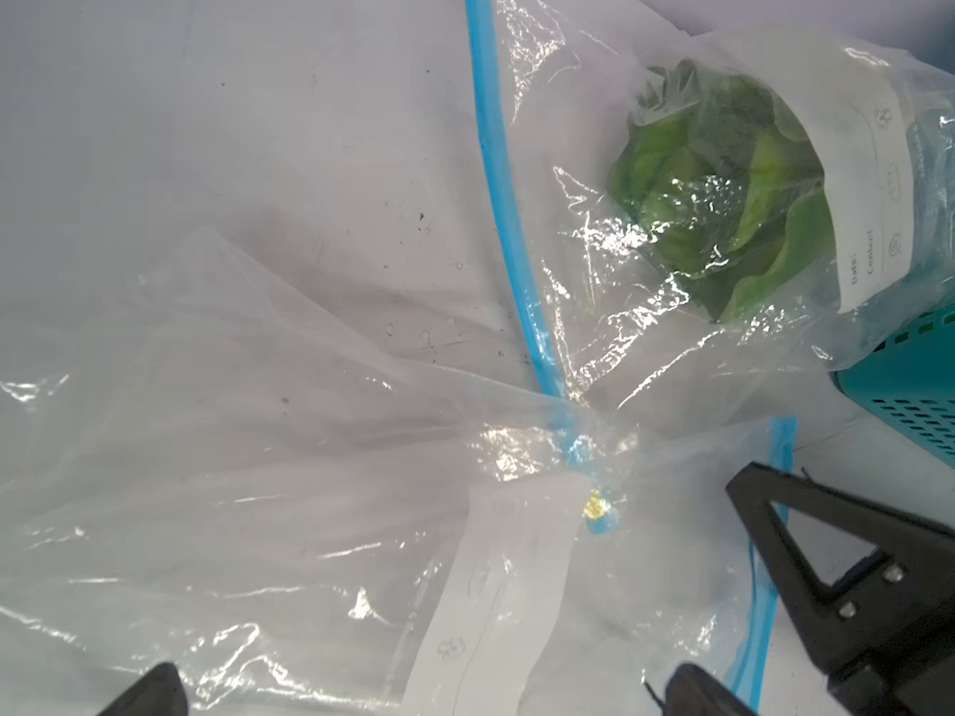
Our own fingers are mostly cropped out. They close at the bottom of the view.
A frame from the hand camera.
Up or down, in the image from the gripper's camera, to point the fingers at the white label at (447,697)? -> Direction: down.
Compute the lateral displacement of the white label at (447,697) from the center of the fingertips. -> For the white label at (447,697): 6 mm right.
